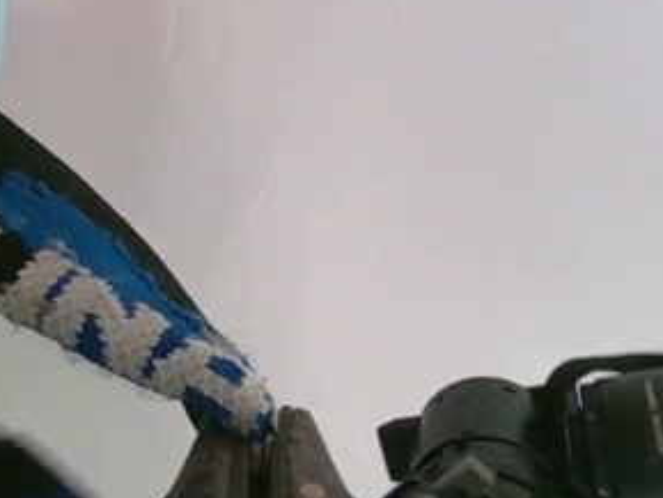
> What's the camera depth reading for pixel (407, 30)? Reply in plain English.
Along the camera's viewing axis, pixel (407, 30) is 88.3cm out.
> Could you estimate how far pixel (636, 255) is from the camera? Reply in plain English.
Pixel (636, 255) has a depth from the camera of 90.4cm.
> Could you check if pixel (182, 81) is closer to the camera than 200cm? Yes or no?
yes
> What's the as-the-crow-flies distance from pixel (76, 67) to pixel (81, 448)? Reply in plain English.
Going straight from pixel (76, 67) to pixel (81, 448) covers 32.9cm.
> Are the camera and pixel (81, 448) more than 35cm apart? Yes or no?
yes
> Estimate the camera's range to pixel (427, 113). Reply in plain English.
As far as I can tell, pixel (427, 113) is 88.4cm from the camera.
